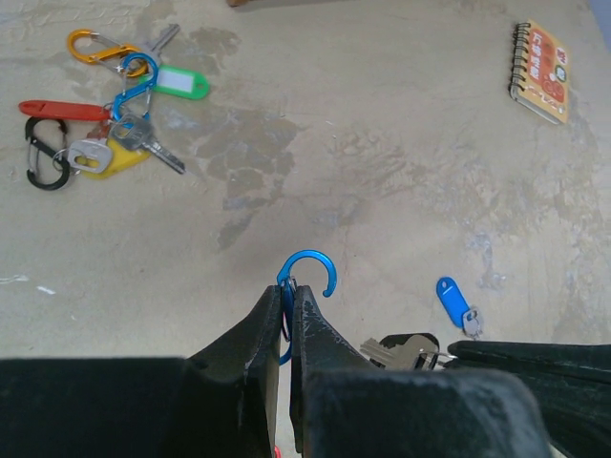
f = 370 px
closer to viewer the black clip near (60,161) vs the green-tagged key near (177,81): black clip
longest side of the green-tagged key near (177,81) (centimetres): 3.6
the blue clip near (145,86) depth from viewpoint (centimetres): 25.2
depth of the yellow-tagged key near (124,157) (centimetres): 24.6
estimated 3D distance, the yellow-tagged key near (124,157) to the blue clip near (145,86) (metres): 0.052
